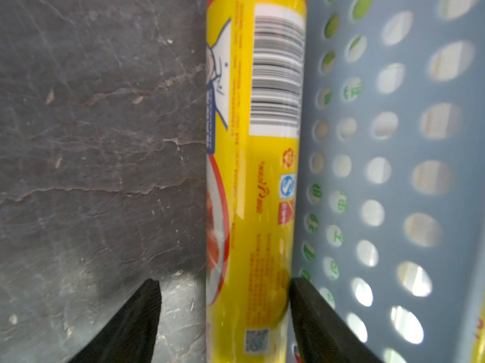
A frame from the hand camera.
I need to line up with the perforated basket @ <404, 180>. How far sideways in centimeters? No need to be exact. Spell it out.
right: six centimetres

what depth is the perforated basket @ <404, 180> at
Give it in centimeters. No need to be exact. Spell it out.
seven centimetres

